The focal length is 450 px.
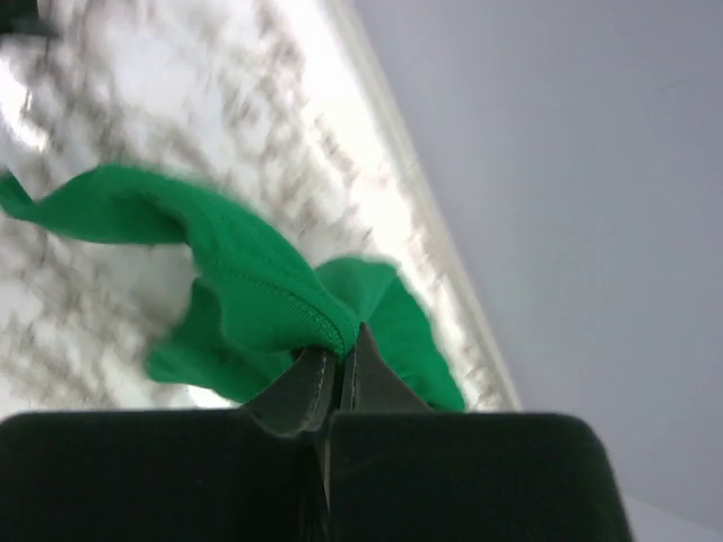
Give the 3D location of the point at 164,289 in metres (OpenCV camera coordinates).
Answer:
(-0.206, 0.017, 0.455)

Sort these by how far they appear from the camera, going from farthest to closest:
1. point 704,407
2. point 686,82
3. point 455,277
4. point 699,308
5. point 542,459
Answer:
point 455,277, point 704,407, point 699,308, point 686,82, point 542,459

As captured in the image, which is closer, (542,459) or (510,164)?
(542,459)

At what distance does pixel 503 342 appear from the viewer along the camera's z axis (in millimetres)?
683

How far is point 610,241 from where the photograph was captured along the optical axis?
468 millimetres

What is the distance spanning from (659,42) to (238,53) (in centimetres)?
41.3

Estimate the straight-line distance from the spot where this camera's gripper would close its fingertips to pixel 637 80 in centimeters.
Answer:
37.9

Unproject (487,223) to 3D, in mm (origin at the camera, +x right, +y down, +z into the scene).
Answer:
(162, -67, 587)

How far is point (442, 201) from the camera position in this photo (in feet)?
2.08

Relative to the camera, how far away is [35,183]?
0.40 meters

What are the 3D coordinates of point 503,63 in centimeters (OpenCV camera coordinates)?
(14.5, -21.9, 46.0)

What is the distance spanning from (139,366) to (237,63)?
0.35 metres

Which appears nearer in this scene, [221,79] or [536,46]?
[536,46]

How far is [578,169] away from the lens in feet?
1.50

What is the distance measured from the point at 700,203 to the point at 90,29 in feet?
1.94

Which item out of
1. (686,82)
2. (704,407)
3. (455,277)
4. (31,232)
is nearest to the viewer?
(686,82)

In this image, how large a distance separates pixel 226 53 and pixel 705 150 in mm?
480

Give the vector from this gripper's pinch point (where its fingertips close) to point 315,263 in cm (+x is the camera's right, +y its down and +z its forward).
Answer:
(-5.3, -3.1, 39.2)

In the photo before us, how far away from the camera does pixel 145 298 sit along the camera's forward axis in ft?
1.46

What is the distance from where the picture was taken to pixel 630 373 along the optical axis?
1.743 feet

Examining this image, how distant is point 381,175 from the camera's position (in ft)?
1.96

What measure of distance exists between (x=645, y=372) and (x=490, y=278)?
220 mm

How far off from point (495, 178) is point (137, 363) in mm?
450

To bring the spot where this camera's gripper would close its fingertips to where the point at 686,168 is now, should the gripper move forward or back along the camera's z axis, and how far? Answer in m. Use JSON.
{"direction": "forward", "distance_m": 0.232}

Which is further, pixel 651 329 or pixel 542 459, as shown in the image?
pixel 651 329

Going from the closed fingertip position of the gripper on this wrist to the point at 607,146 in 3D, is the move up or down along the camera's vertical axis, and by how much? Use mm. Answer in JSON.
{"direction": "up", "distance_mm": 142}

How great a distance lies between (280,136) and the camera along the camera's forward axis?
52.5 centimetres
